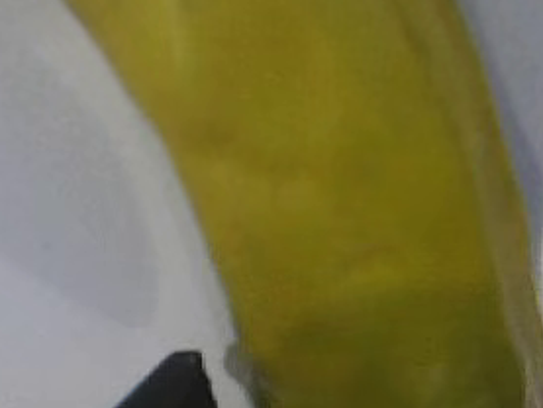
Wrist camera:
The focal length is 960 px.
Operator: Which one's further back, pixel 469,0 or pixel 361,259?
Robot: pixel 469,0
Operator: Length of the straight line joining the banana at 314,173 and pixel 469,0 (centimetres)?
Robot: approximately 3.9 cm
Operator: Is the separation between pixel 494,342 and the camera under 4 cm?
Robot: no
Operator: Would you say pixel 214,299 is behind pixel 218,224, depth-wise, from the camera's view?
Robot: yes
